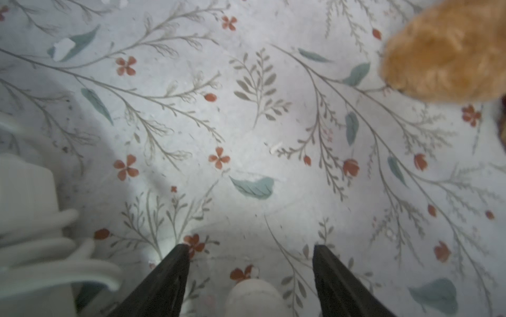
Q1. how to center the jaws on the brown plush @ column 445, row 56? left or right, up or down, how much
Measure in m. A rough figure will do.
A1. Move 0.11 metres to the right and 0.09 metres up to align with the brown plush @ column 445, row 56.

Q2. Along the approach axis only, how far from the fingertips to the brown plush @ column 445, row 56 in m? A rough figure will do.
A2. Looks like 0.05 metres.

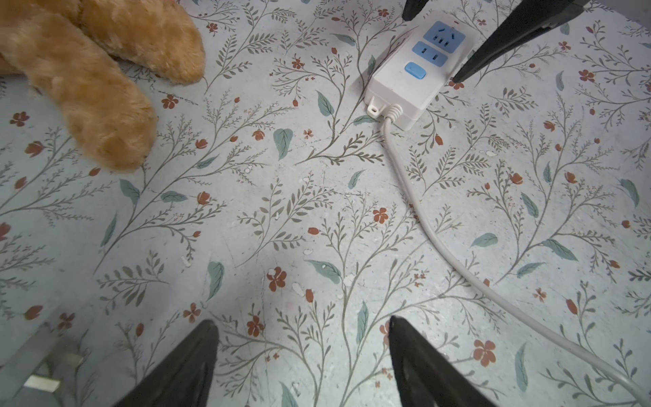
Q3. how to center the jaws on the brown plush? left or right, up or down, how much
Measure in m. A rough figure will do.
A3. Move 0.19 metres to the left and 0.11 metres up to align with the brown plush.

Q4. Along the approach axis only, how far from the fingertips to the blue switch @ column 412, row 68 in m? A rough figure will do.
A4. Looks like 0.19 metres.

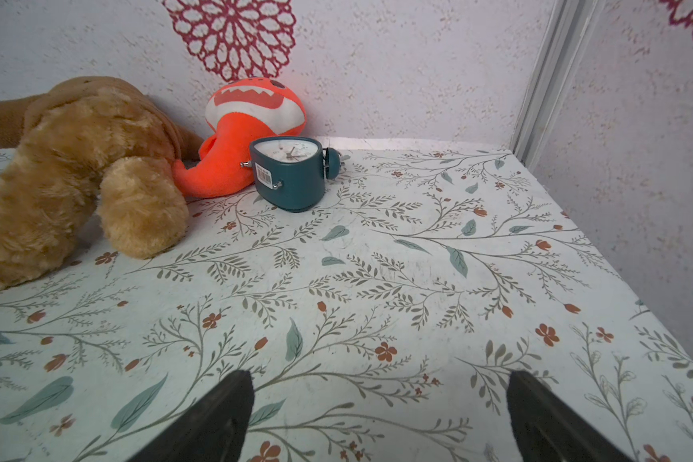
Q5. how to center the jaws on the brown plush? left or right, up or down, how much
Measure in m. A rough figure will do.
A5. Move 0.28 metres to the left and 0.05 metres up to align with the brown plush.

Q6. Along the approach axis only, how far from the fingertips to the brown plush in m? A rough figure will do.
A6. Looks like 0.20 metres.

